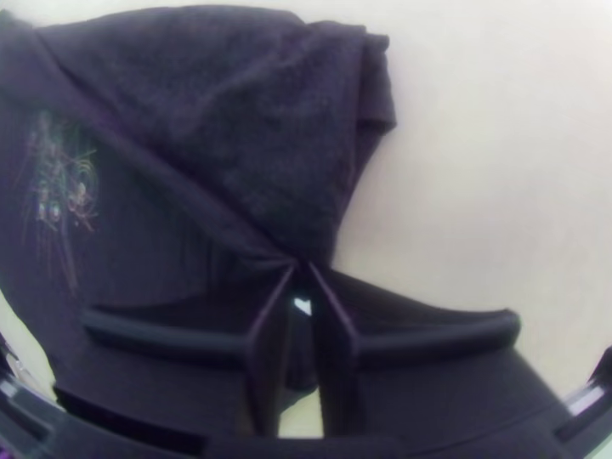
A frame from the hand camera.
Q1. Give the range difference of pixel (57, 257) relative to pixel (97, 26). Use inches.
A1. Estimated 3.1 in.

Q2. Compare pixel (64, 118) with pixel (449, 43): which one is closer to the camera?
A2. The closer one is pixel (449, 43).

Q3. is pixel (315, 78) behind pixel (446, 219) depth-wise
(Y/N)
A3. N

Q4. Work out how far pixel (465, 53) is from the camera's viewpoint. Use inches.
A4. Around 4.9 in.

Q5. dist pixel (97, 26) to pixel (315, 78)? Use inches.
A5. It comes to 6.6 in.

